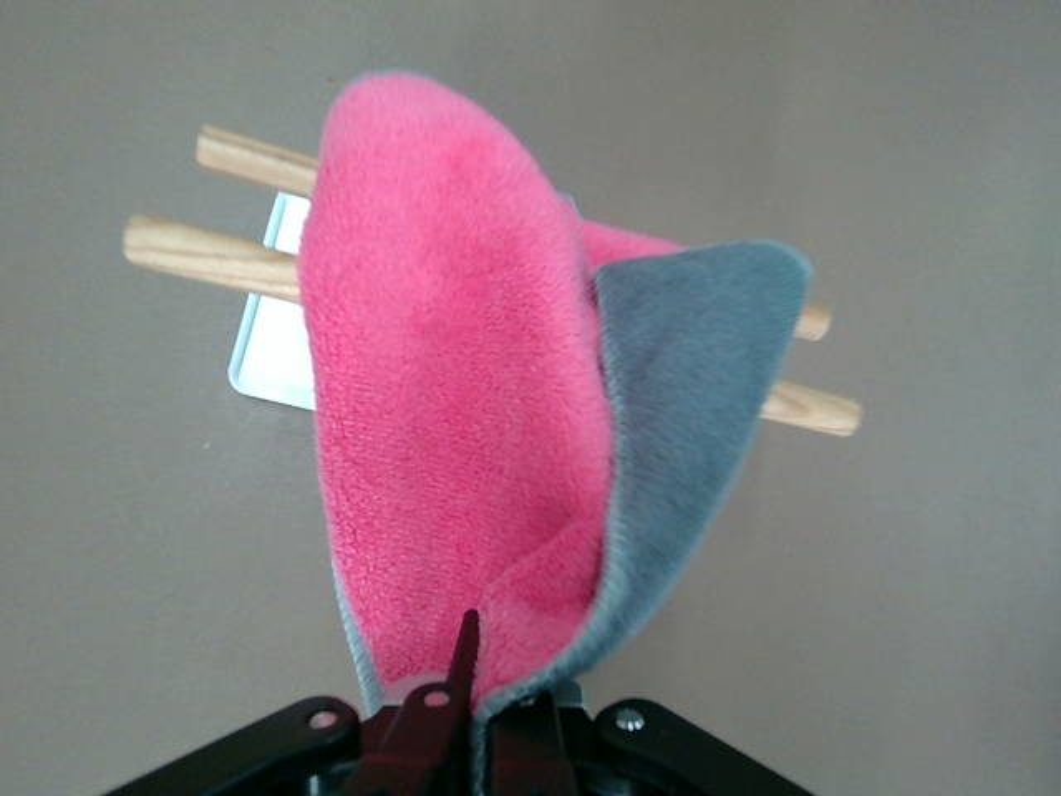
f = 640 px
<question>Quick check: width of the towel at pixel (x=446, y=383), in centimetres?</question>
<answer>I'd say 10.6 cm.</answer>
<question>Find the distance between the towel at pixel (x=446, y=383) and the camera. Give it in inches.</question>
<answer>Somewhere near 6.6 in.</answer>
